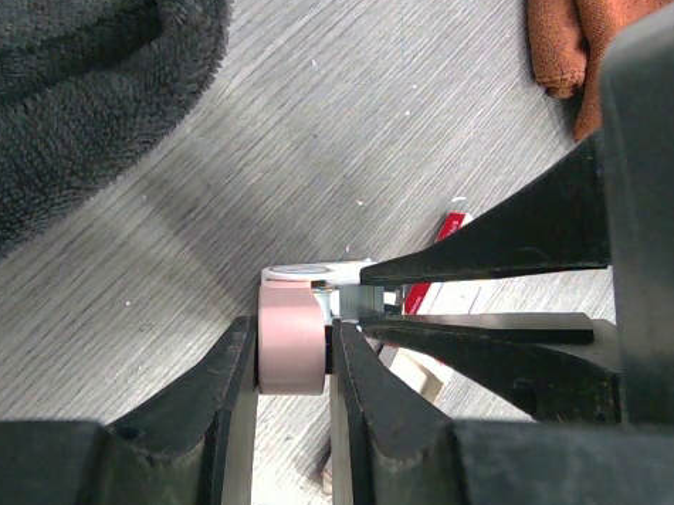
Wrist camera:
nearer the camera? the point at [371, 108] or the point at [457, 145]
The point at [371, 108] is in front.

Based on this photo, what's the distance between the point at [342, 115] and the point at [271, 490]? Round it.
Close to 15 centimetres.

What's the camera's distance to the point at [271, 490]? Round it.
21 centimetres, roughly.

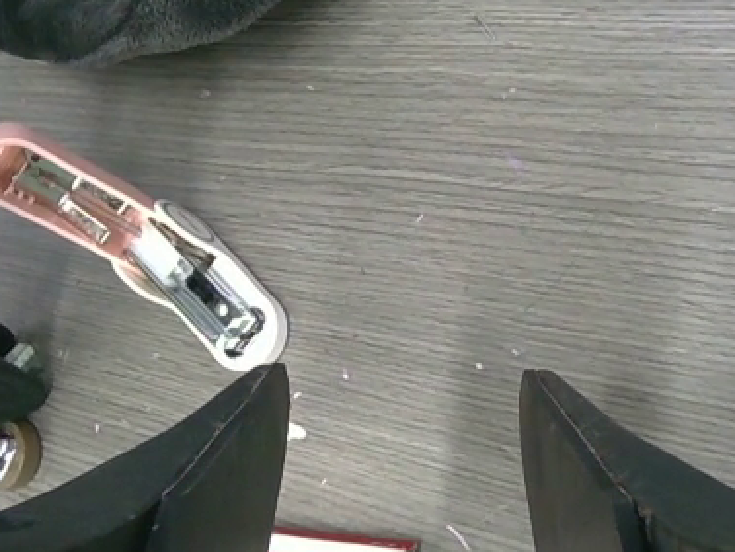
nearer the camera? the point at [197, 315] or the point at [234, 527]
The point at [234, 527] is in front.

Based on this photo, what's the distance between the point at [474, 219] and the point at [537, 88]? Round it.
Close to 4 centimetres.

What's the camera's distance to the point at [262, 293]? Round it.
26 centimetres, roughly.

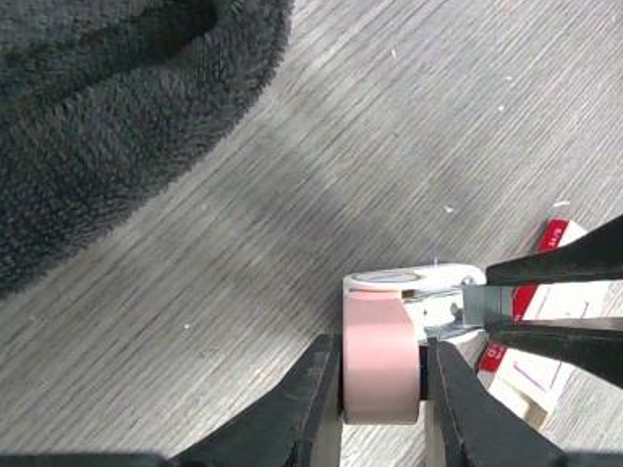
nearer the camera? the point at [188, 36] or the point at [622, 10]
The point at [188, 36] is in front.

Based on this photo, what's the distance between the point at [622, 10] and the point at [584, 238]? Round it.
Close to 16 centimetres.

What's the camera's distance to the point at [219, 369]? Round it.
18 centimetres, roughly.

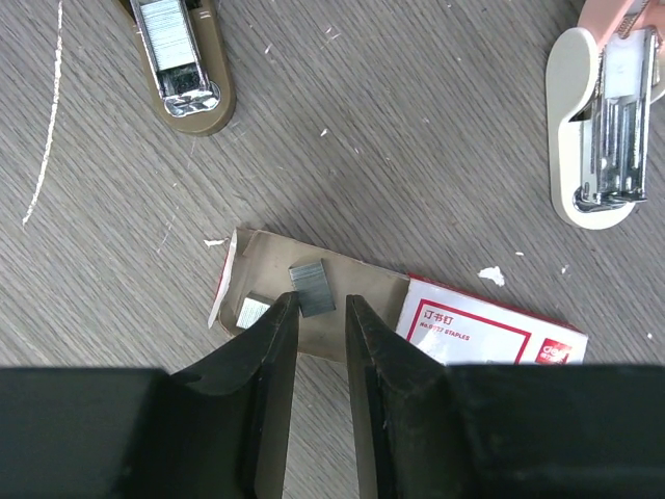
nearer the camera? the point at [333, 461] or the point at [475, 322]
The point at [475, 322] is in front.

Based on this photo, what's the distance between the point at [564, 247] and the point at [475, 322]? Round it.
Close to 5 centimetres.

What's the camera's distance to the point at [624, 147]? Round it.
13 centimetres, roughly.

